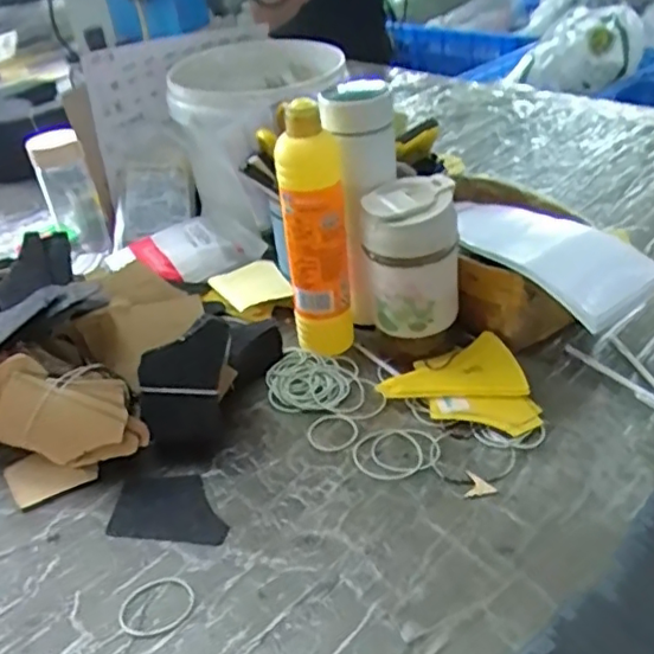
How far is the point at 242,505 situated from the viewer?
0.517 metres

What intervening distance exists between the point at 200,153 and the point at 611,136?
0.596 metres

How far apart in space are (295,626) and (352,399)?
0.215 meters

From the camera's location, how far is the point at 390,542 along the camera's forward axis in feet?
1.570

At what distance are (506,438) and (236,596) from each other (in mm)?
239

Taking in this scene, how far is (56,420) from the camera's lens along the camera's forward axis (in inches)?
20.39

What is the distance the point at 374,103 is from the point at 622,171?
492 mm

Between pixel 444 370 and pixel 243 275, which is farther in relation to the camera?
pixel 243 275

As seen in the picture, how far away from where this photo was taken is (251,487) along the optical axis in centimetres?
53.4

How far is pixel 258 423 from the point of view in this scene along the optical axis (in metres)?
0.593

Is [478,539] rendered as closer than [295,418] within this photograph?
Yes

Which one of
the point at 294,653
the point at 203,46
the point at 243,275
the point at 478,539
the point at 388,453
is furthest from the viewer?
the point at 203,46

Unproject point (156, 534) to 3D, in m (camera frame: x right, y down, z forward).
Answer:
(-0.124, 0.151, 0.500)

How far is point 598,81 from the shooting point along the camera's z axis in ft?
5.620

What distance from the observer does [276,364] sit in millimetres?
643

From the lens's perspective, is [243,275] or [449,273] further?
[243,275]

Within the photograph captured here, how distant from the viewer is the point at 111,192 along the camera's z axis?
0.871 metres

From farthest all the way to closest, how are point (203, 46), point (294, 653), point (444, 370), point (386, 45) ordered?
1. point (386, 45)
2. point (203, 46)
3. point (444, 370)
4. point (294, 653)

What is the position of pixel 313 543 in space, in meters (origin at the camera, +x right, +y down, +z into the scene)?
(-0.010, 0.152, 0.485)

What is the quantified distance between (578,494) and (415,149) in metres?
0.463

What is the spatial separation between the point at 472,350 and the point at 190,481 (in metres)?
0.272

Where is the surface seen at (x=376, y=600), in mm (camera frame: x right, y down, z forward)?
(32, 177, 445)

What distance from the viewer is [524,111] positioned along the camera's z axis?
3.631 feet
